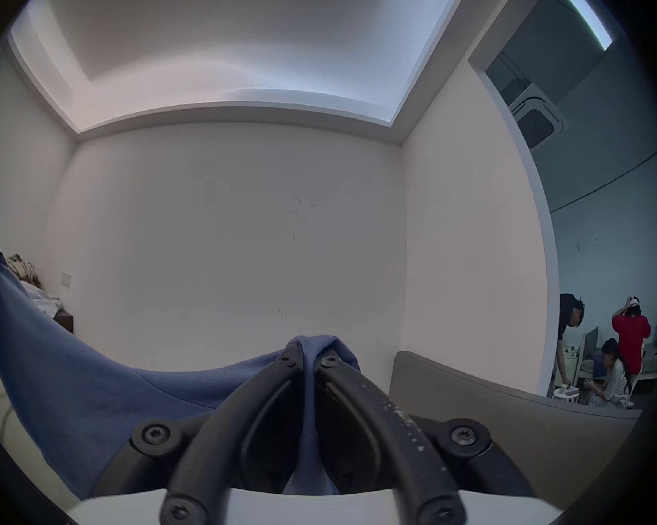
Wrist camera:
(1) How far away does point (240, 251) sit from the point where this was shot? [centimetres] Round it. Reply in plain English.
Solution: Along the camera's viewing axis, point (240, 251) is 107 centimetres out.
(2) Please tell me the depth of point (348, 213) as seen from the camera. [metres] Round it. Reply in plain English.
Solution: The distance from the camera to point (348, 213) is 1.20 metres.
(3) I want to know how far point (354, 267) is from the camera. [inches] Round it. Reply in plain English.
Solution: The distance between the lens and point (354, 267) is 45 inches.
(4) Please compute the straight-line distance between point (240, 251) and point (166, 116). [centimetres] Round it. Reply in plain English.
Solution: From point (240, 251) to point (166, 116) it is 127 centimetres.
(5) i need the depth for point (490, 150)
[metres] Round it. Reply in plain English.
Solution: The distance between the lens and point (490, 150) is 0.57 metres.
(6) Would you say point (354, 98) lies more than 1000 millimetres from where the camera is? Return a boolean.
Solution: True
